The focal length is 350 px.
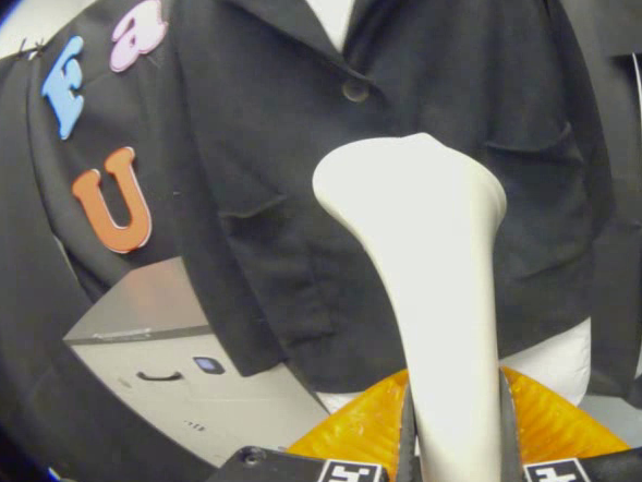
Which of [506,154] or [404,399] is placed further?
[506,154]

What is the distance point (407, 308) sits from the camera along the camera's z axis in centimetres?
12.6

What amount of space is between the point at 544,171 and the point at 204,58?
1.146 ft

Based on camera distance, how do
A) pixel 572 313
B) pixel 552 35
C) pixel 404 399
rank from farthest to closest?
pixel 572 313, pixel 552 35, pixel 404 399

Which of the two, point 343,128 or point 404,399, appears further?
point 343,128

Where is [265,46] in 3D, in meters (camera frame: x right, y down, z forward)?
(-0.071, -0.194, 0.272)

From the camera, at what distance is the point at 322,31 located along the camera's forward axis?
0.25 m

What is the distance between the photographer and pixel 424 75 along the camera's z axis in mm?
261

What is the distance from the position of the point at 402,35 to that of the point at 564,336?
15.14 inches

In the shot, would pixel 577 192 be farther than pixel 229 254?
No

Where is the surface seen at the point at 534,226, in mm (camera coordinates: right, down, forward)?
(185, -15, 267)

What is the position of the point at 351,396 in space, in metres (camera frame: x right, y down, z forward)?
(0.020, 0.208, 0.379)

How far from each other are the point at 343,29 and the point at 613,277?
922mm

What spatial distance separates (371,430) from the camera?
0.313 feet

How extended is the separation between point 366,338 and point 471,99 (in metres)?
0.27

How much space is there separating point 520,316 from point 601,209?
0.607 ft

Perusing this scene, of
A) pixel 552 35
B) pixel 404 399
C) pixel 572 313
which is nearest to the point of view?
pixel 404 399

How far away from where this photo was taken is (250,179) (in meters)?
0.31

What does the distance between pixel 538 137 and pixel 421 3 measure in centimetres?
18.4

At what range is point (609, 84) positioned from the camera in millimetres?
511

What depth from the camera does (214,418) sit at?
1.726 feet

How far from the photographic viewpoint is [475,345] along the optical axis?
110mm

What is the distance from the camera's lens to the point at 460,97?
257mm
